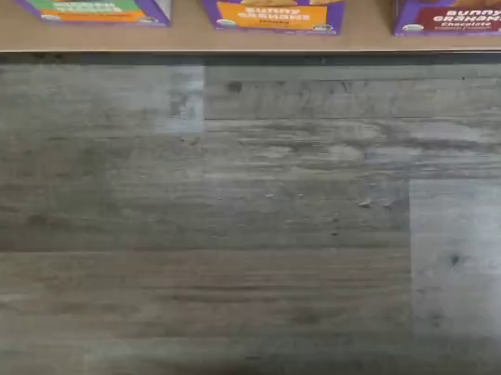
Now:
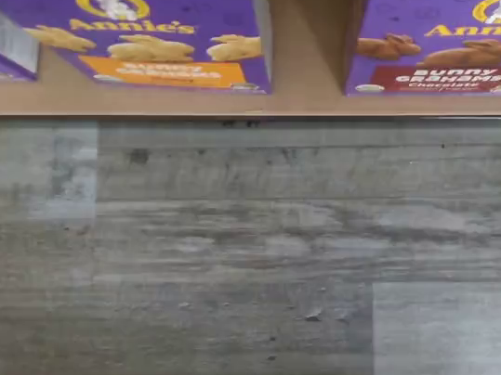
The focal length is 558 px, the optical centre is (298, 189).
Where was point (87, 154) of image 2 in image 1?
[196, 85]
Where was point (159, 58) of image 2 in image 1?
[273, 3]
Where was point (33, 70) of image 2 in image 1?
[169, 17]
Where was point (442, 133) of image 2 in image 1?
[463, 68]
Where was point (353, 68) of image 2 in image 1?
[405, 9]
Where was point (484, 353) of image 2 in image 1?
[492, 230]
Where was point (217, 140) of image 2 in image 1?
[292, 74]
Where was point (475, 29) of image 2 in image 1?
out of view
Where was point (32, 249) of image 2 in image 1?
[158, 155]
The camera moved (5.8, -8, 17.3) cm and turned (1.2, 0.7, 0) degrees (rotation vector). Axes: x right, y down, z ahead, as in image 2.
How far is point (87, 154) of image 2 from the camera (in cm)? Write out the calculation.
Same point in image 1: (196, 85)
Lens distortion: small
With the camera's turn undone = (196, 85) rotated by (-1.2, -0.7, 0) degrees = (189, 97)
Parallax in x = 189 - 87 = 102 px
Pixels from centre = 189 - 298 = -109 px
Depth = (focal length * move right - pixels from centre * move ahead) / parallax = (558 * 5.8 - (-109) * 17.3) / 102 = (3236.4 - (-1885.7)) / 102 = 5122.1 / 102 = 50.2 cm
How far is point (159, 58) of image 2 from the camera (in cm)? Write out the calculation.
Same point in image 1: (273, 3)
Lens distortion: small
With the camera's turn undone = (273, 3) rotated by (-1.2, -0.7, 0) degrees = (266, 16)
Parallax in x = 266 - 159 = 107 px
Pixels from centre = 266 - 298 = -32 px
Depth = (focal length * move right - pixels from centre * move ahead) / parallax = (558 * 5.8 - (-32) * 17.3) / 107 = (3236.4 - (-553.6)) / 107 = 3790 / 107 = 35.4 cm
